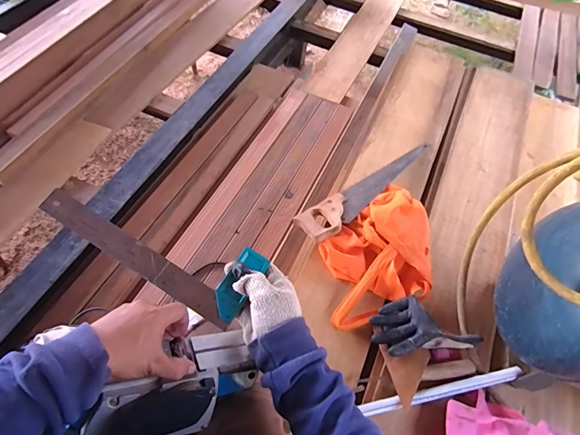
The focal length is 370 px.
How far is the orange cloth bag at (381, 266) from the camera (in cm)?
79.4
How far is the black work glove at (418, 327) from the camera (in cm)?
69.3
